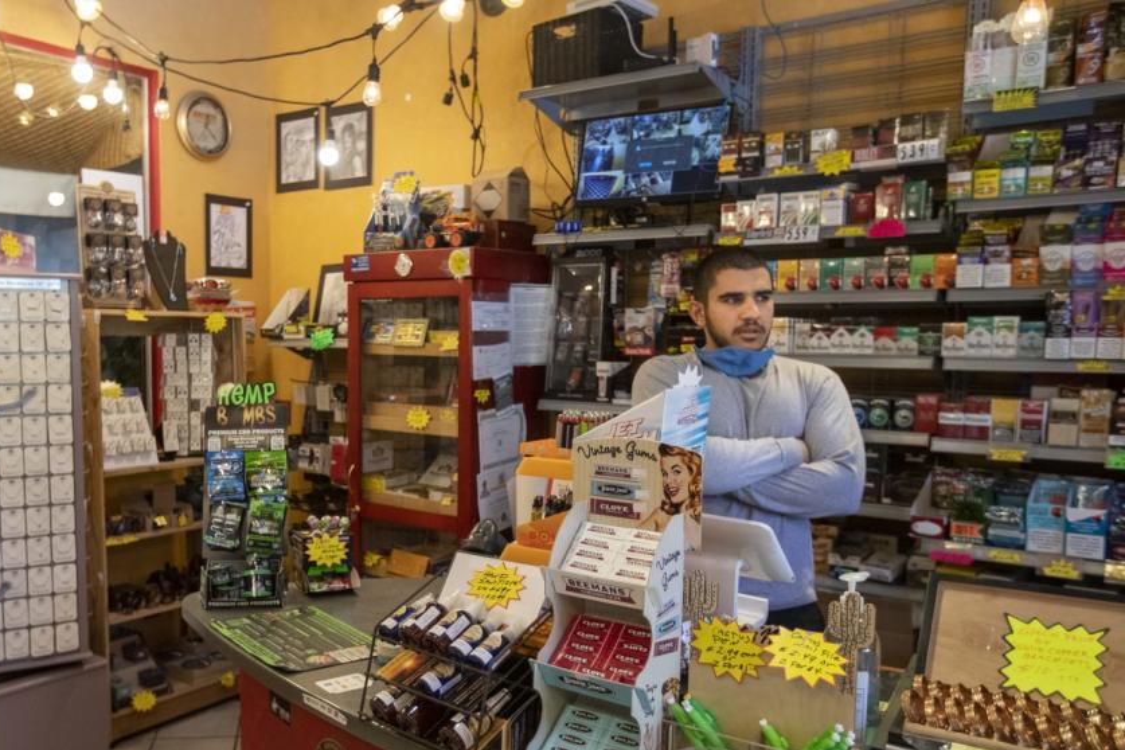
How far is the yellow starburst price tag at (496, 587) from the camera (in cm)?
191.0
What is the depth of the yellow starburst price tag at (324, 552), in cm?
280.3
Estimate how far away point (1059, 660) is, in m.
1.50
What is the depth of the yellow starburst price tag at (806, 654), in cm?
149.4
